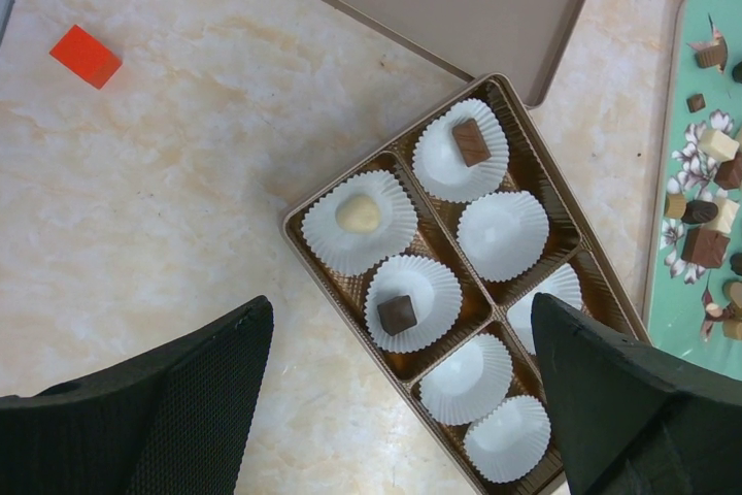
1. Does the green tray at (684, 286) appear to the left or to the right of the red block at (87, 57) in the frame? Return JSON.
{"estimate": "right"}
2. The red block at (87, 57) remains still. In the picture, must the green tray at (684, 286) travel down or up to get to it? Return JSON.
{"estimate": "up"}
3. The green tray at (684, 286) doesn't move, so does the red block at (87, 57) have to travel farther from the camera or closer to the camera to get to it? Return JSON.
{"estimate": "farther"}
